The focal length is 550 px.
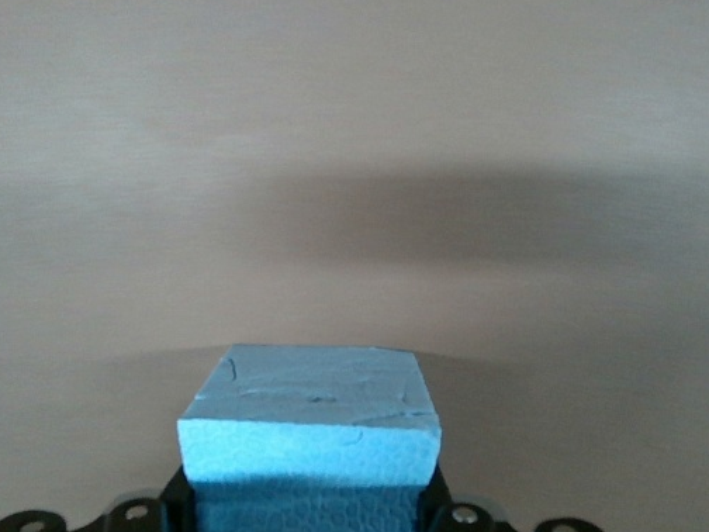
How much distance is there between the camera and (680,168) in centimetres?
17.4

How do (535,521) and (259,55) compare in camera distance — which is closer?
(259,55)

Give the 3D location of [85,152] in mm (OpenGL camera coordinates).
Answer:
(-84, 35, -168)

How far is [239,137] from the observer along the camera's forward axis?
16.9cm

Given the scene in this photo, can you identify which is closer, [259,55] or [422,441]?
[422,441]

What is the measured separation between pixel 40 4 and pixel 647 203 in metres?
0.197

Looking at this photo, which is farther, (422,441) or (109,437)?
(109,437)

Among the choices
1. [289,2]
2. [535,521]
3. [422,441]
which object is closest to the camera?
[422,441]

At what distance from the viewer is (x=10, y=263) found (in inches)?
6.78

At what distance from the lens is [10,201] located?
0.170m

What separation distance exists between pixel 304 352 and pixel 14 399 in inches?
3.90

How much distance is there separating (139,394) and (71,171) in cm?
7.5

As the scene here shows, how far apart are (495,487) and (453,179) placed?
0.106 meters

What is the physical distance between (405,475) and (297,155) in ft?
0.323

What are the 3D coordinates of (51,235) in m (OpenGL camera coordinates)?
(-0.096, 0.010, -0.171)

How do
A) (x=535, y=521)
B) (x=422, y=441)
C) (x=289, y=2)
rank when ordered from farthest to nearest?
(x=535, y=521) > (x=289, y=2) > (x=422, y=441)

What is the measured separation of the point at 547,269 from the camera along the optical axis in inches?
6.96

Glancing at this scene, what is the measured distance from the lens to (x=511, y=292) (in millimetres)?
178

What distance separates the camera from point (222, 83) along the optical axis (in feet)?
0.547

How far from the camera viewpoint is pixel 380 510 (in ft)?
0.425

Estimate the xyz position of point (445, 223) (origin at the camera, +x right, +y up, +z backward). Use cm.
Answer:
(2.9, 1.4, -17.4)

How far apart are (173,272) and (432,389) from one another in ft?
0.305

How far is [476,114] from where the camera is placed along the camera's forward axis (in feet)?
0.557
